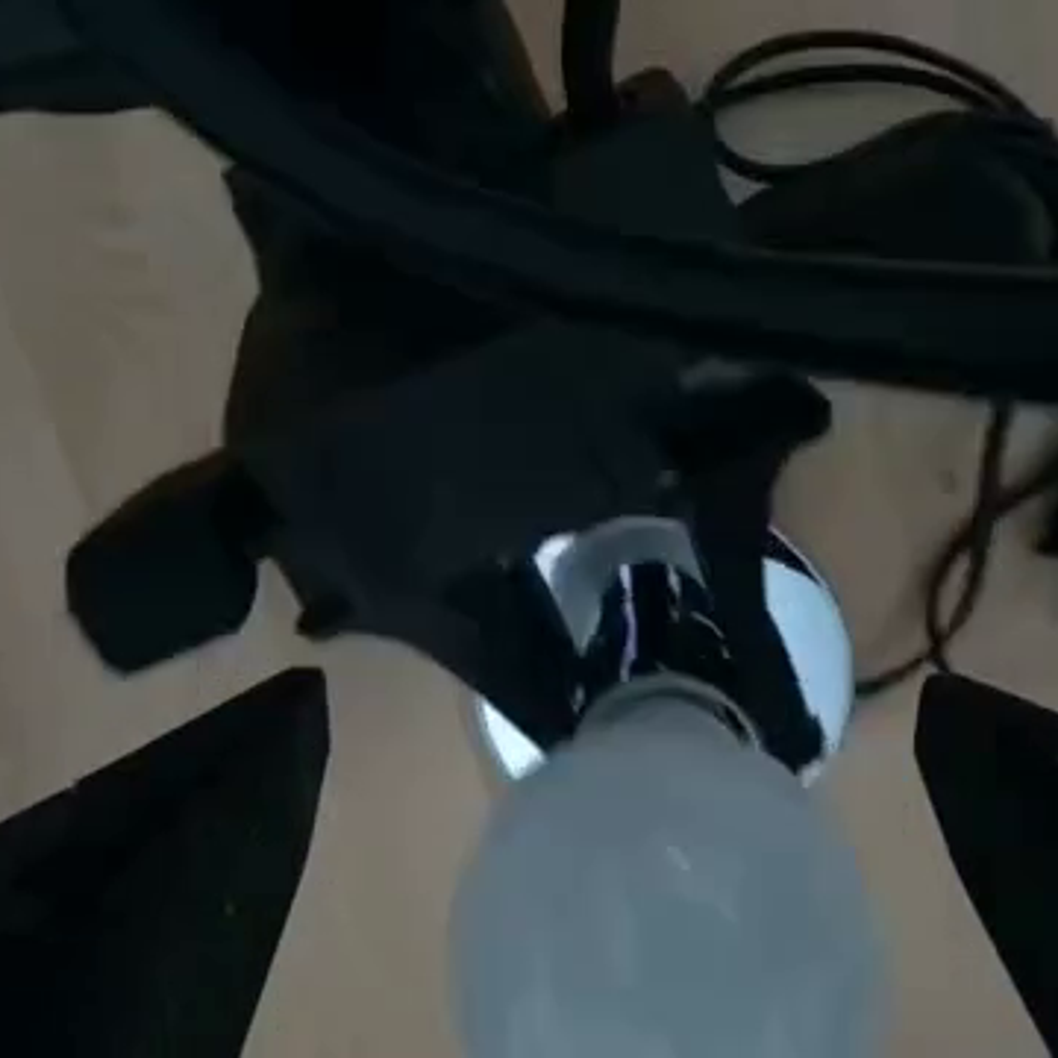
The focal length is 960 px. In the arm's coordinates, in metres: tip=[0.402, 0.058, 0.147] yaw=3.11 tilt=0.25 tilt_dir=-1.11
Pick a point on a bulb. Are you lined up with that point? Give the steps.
Bulb: pixel (659, 906)
Going straight down, the gripper lands at: (635, 536)
Error right in the image ≈ 0.006 m
Error up in the image ≈ -0.029 m
Image right, in the arm's axes = (cos(yaw), sin(yaw)) = (cos(3.11), sin(3.11)) = (-1.000, 0.032)
Image up, in the arm's axes = (-sin(yaw), cos(yaw)) = (-0.032, -1.000)
Move = error right * image right + error up * image up = 0.006 * (-1.000, 0.032) + (-0.029) * (-0.032, -1.000) = (-0.005, 0.029) m
New position = tip + move = (0.402, 0.058) + (-0.005, 0.029) = (0.397, 0.087) m
Distance to move = sqrt((-0.005)^2 + 0.029^2) = 0.029 m
Lined up (within 0.02 m)? 0.029 >= 0.02, so no
